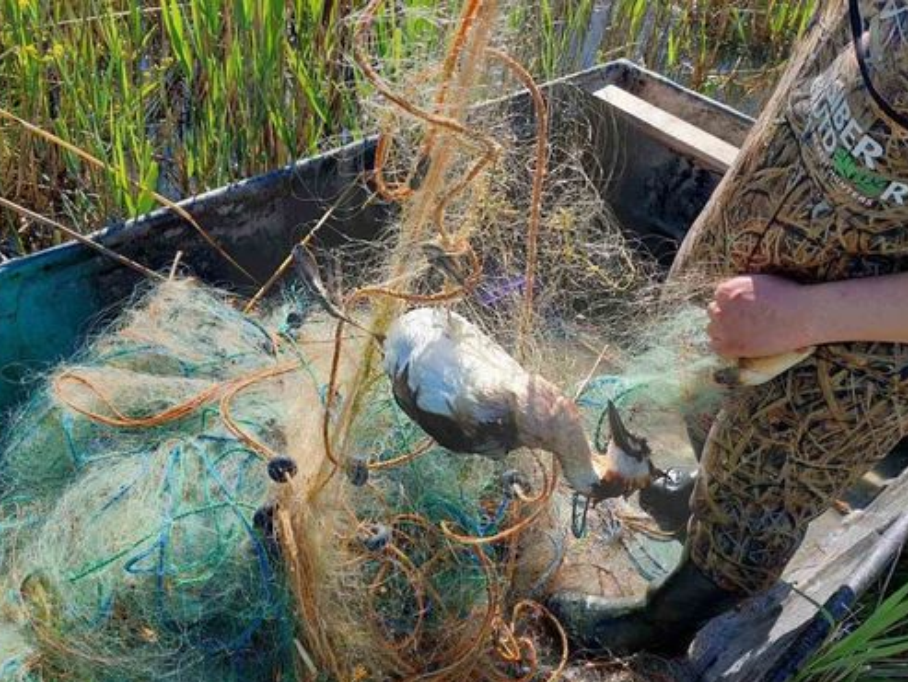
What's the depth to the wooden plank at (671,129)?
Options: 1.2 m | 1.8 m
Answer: 1.8 m
